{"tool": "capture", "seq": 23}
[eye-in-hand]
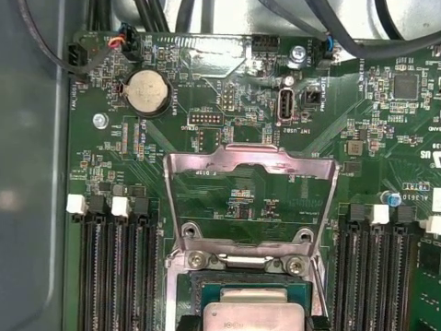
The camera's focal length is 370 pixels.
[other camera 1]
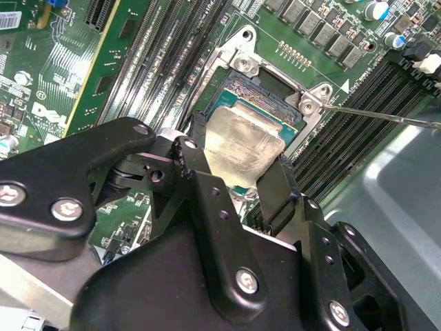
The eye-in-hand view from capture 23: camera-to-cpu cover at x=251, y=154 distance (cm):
17.5
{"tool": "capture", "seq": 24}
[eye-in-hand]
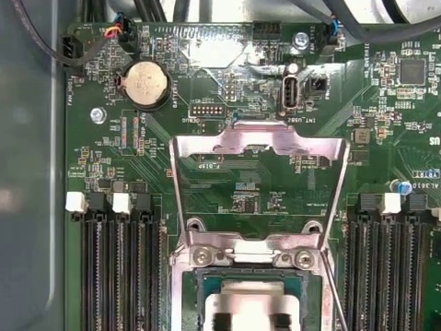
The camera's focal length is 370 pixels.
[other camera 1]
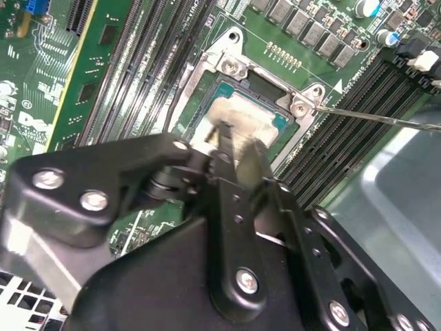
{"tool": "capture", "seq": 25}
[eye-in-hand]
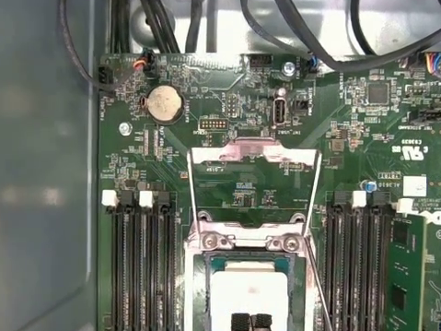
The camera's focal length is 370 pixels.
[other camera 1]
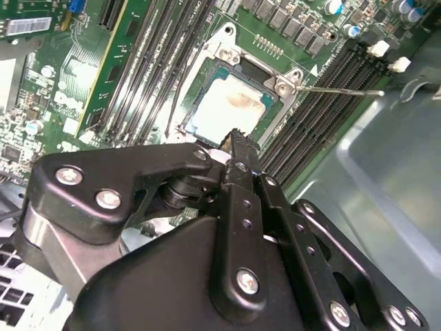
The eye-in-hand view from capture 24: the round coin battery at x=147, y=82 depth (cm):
16.9
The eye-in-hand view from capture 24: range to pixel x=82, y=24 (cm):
17.9
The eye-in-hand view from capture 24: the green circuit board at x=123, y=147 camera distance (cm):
17.5
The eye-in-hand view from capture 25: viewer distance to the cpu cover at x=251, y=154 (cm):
21.2
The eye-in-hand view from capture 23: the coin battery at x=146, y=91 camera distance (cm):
17.5
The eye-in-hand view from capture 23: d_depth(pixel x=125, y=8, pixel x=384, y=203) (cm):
2.7
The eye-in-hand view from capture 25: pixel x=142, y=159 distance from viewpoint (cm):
21.6
